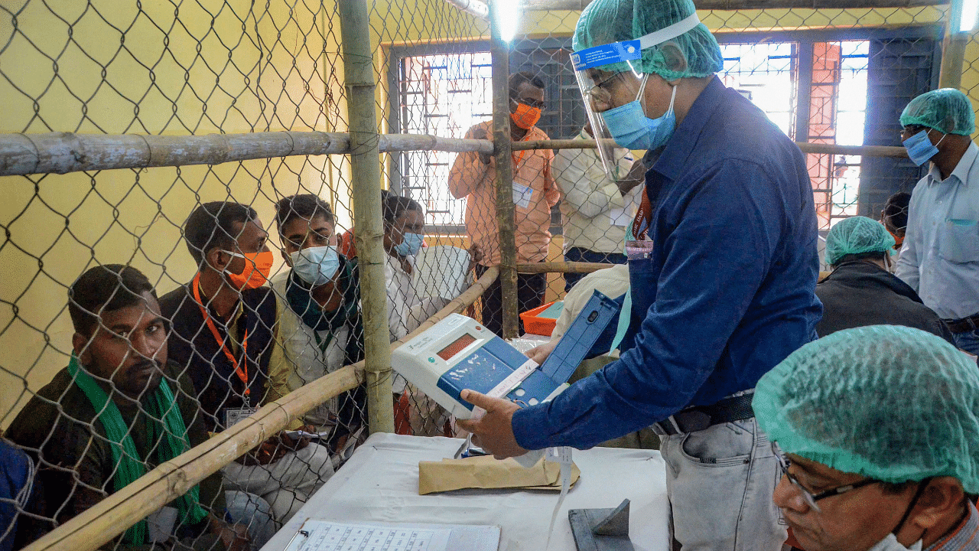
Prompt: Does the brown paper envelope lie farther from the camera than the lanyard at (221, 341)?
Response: No.

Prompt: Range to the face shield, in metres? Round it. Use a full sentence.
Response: Seen from the camera, the face shield lies at a depth of 1.6m.

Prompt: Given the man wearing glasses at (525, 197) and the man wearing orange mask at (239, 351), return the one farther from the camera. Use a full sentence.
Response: From the camera's viewpoint, the farther of the man wearing glasses at (525, 197) and the man wearing orange mask at (239, 351) is the man wearing glasses.

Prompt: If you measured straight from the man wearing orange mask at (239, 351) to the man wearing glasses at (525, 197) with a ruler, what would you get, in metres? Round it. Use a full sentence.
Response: The direct distance between the man wearing orange mask at (239, 351) and the man wearing glasses at (525, 197) works out to 1.4m.

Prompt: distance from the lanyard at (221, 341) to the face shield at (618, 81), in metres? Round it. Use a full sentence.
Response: The distance of the lanyard at (221, 341) from the face shield at (618, 81) is about 1.3m.

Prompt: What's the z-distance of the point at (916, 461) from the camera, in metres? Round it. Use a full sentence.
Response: The distance between the camera and the point at (916, 461) comes out to 1.2m.

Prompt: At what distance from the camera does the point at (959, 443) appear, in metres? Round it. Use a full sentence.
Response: The point at (959, 443) appears at a camera distance of 1.2m.

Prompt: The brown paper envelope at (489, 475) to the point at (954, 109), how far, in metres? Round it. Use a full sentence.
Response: Measured point to point, the brown paper envelope at (489, 475) and the point at (954, 109) are 2.2m apart.

